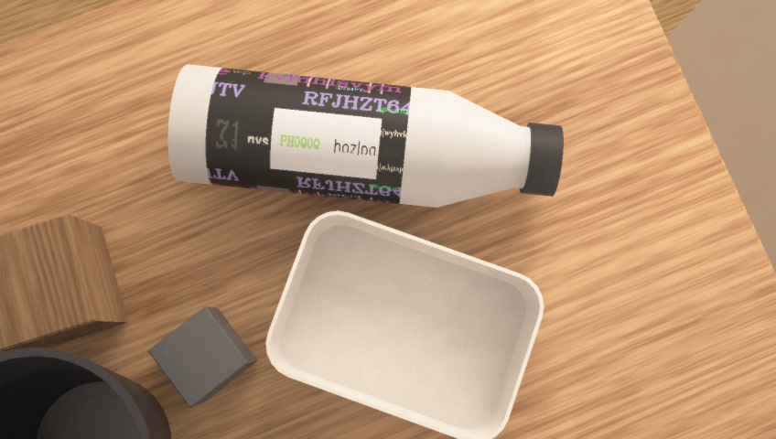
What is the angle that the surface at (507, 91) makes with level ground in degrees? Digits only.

0

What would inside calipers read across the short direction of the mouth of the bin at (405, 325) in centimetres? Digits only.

7

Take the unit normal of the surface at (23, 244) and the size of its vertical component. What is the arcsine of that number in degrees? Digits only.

90

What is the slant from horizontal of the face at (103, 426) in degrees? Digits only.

0

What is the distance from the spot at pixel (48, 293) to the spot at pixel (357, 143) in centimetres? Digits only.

13

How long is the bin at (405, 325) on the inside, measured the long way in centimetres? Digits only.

10

